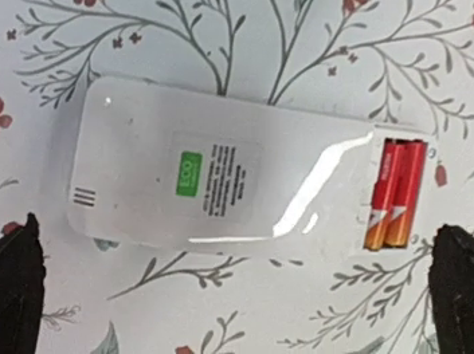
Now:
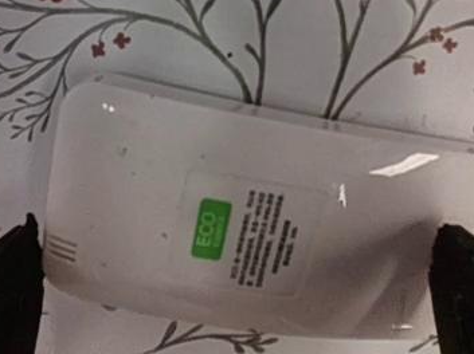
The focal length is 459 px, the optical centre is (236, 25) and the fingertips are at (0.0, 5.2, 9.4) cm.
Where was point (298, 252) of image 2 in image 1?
[247, 189]
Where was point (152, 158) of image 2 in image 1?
[150, 125]
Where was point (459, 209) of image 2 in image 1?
[355, 160]
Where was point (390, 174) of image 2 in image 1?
[308, 134]
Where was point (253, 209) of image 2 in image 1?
[216, 158]
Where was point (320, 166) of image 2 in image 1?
[261, 128]
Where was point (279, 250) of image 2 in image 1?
[235, 187]
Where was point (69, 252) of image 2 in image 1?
[89, 199]
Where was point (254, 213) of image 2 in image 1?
[217, 161]
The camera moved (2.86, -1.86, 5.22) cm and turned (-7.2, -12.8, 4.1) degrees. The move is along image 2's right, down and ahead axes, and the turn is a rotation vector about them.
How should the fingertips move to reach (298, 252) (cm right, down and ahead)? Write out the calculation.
Same point in image 1: (247, 189)
Lens distortion: too large to triangulate
Depth by eye ≈ 9.4 cm
Right of the camera ≈ 1.4 cm
Down from the camera ≈ 5.1 cm
From the fingertips = (right, down, depth) - fingertips = (1.4, 5.1, 9.4) - (0.0, 5.2, 9.4) = (1.4, -0.1, 0.0) cm
Is that point where the fingertips would close? yes
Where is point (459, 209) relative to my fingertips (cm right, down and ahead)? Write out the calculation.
Same point in image 1: (355, 160)
Lens distortion: too large to triangulate
Depth by eye ≈ 9.6 cm
Right of the camera ≈ 5.4 cm
Down from the camera ≈ 4.4 cm
From the fingertips = (right, down, depth) - fingertips = (5.4, 4.4, 9.6) - (0.0, 5.2, 9.4) = (5.4, -0.8, 0.2) cm
Is that point where the fingertips would close? no
